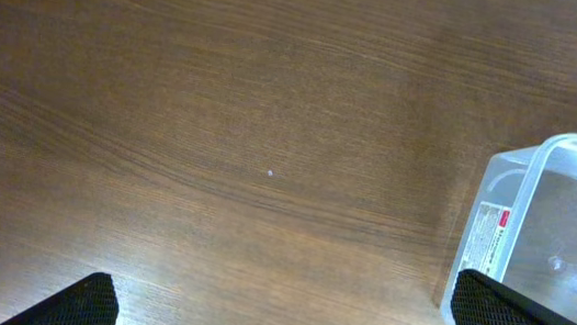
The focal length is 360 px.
How far do the fingertips need to slide left or right to match up with the container at [551, 235] (centimeters)?

right: 24.4 cm

Compute the distance along the gripper's forward axis from the finger tips to the container at [551, 235]. Answer in centimeters.

about 19.3 cm

